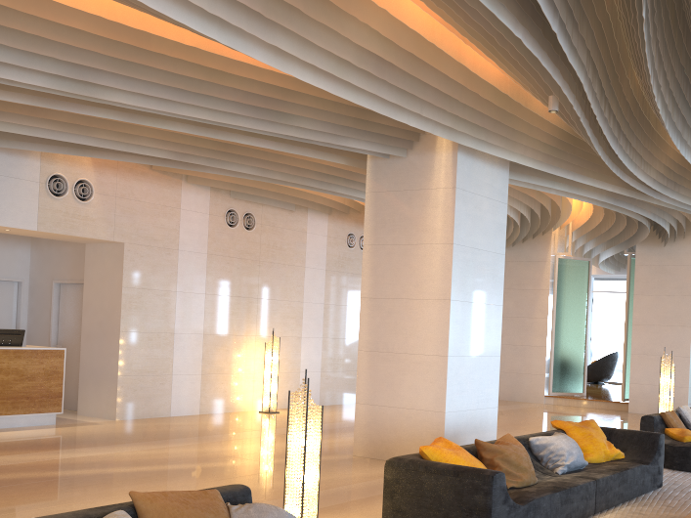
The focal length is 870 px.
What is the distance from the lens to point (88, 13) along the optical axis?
7.50m

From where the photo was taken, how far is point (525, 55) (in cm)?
651

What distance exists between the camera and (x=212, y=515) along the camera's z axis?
4383mm

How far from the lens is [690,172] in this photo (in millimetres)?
11588

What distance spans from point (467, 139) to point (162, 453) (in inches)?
191

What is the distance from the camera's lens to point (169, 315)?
13.7m

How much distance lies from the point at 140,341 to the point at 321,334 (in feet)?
13.8

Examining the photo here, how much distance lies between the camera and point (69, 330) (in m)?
14.2

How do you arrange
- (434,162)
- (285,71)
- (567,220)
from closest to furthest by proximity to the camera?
1. (285,71)
2. (434,162)
3. (567,220)

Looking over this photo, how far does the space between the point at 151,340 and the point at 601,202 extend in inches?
279

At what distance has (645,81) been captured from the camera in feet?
23.4

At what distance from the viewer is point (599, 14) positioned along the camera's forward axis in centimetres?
630

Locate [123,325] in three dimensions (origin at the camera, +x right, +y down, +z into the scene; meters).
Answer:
(-3.24, 0.99, 13.01)

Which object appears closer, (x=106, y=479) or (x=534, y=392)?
(x=106, y=479)

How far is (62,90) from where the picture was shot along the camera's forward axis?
8.12 metres

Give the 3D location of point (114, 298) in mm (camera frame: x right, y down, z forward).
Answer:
(-3371, 596, 13091)

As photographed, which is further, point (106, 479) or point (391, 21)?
point (106, 479)

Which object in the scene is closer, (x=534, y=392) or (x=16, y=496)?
(x=16, y=496)

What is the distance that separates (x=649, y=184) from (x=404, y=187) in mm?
3268

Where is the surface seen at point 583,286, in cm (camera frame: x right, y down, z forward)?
(548, 63, 1966)

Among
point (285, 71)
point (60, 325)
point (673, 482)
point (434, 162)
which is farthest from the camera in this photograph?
point (60, 325)

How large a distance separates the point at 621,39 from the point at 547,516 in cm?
399

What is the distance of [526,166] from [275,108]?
11.9ft
